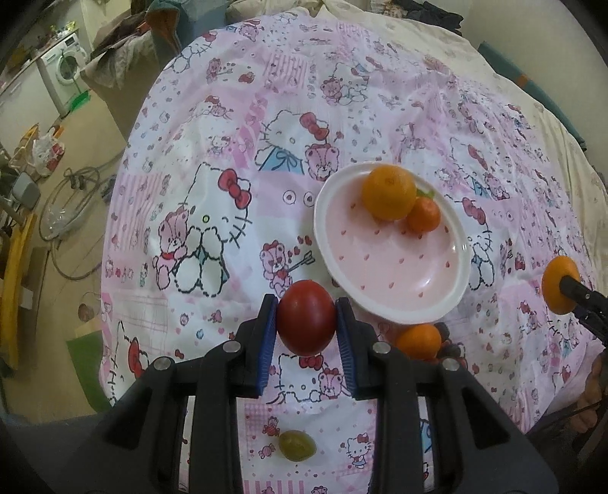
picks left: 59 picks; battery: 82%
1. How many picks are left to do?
There are 59 picks left.
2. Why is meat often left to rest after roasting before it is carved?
Resting helps the meat hold on to its juices when it is cut.
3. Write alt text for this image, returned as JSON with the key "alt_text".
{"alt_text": "Robot grippers handling fruit over a cartoon-print cloth with a round plate"}
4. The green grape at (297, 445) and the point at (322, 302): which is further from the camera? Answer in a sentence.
Between the point at (322, 302) and the green grape at (297, 445), the one that lies farther from the camera is the green grape at (297, 445).
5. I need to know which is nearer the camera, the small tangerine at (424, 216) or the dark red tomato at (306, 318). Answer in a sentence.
Of the dark red tomato at (306, 318) and the small tangerine at (424, 216), the one nearer the lens is the dark red tomato.
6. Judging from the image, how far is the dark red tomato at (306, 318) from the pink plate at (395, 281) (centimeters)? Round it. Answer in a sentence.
The vector from the dark red tomato at (306, 318) to the pink plate at (395, 281) has a length of 16 centimeters.
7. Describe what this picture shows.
A black gripper holds a round red item above a cartoon cat print cloth, where a plate with orange fruit sits and another gripper reaches in from the right.
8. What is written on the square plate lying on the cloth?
The plate is round, with no visible writing.
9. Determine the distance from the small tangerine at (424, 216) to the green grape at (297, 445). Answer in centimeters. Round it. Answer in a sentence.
The direct distance between the small tangerine at (424, 216) and the green grape at (297, 445) works out to 26 centimeters.
